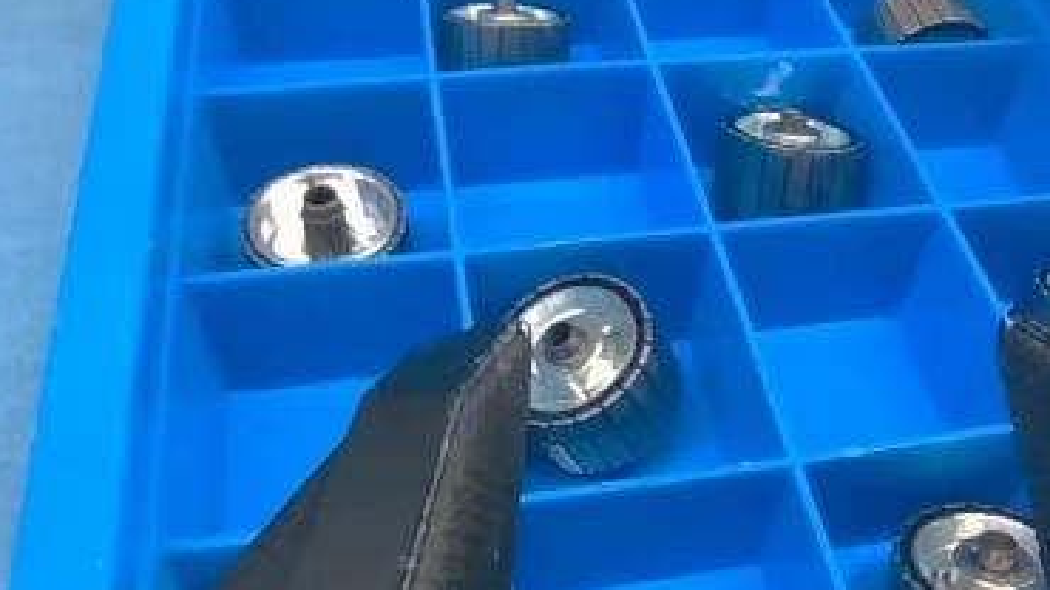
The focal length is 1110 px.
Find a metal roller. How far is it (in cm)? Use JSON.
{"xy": [790, 160], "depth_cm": 24.8}
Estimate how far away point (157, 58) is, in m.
0.218
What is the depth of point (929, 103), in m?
0.282
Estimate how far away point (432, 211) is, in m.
0.252
